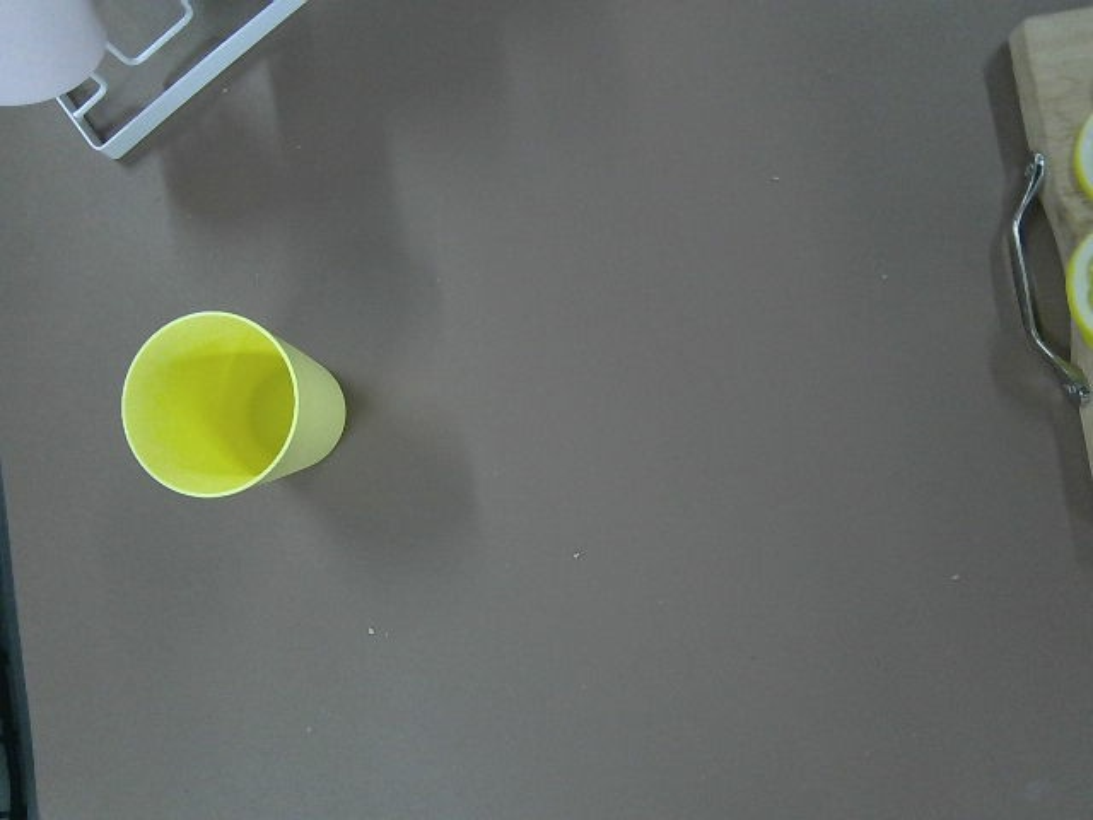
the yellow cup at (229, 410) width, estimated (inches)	3.3
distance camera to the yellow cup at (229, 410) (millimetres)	381
